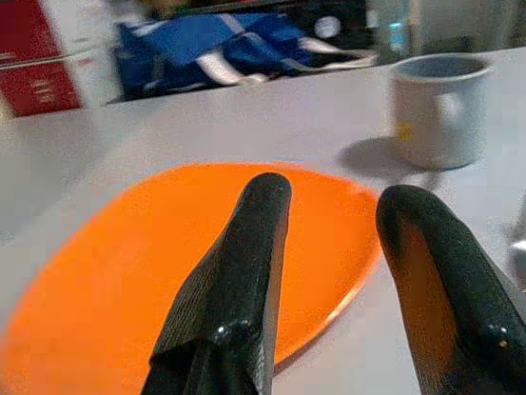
1. How should the plate at (83,329) be displaced, using the camera's left/right, up/down and forward/back directions, so that it sits where the mug at (438,88) is?
A: right by 21.6 cm, up by 14.5 cm and forward by 7.3 cm B: right by 21.6 cm, down by 14.5 cm and forward by 7.3 cm C: left by 21.6 cm, up by 14.5 cm and forward by 7.3 cm D: left by 21.6 cm, down by 14.5 cm and forward by 7.3 cm
A
2. is the mug more than 5 cm across
A: Yes B: No
A
